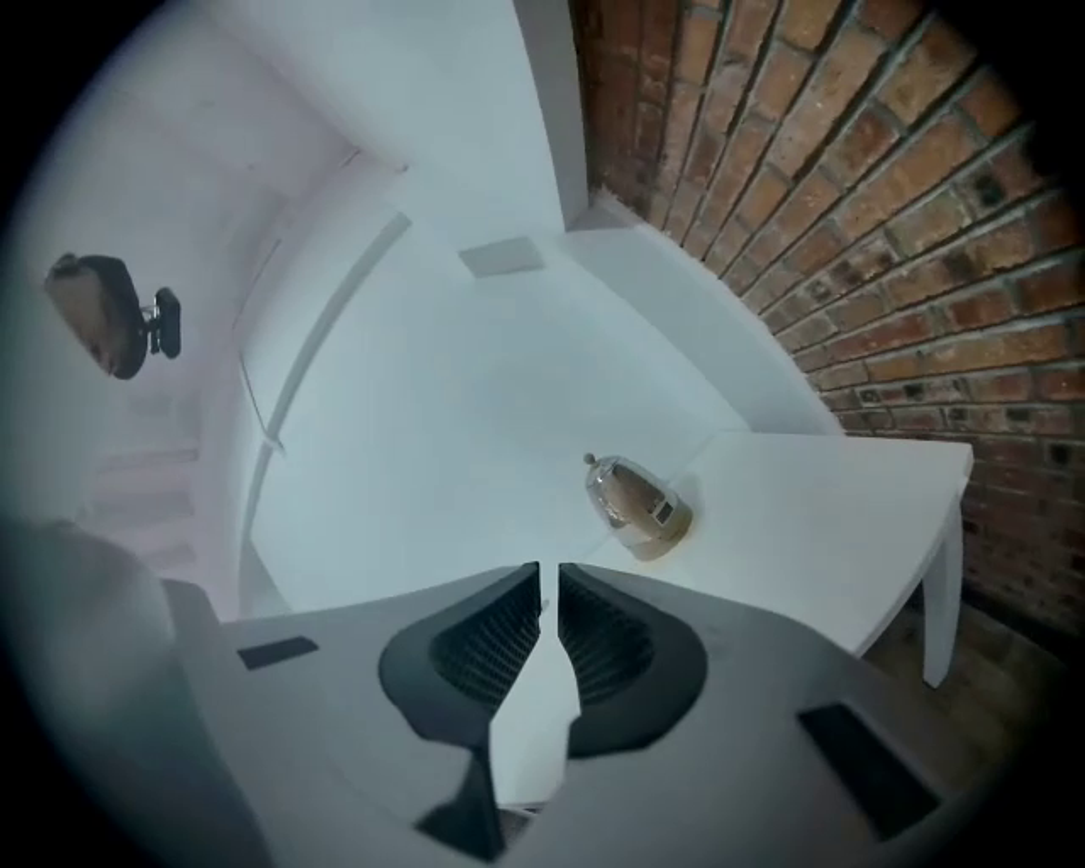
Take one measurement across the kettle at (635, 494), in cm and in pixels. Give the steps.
Actual size: about 12.2 cm
Edges: (607, 522), (653, 477)
Size in pixels = sqrt((653 - 607)^2 + (522 - 477)^2) = 64 px
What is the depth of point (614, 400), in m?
0.677
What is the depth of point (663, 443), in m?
0.656
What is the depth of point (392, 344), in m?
0.816
